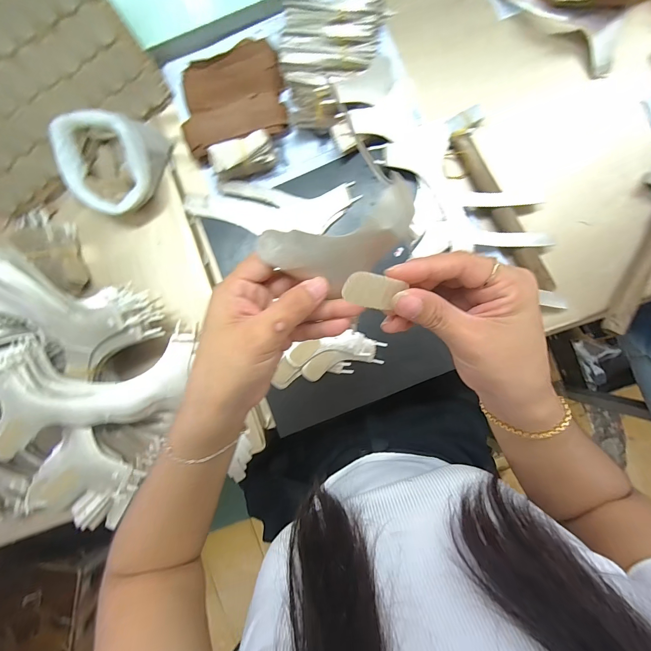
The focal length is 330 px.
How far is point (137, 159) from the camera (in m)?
0.391
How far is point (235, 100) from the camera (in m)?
0.420
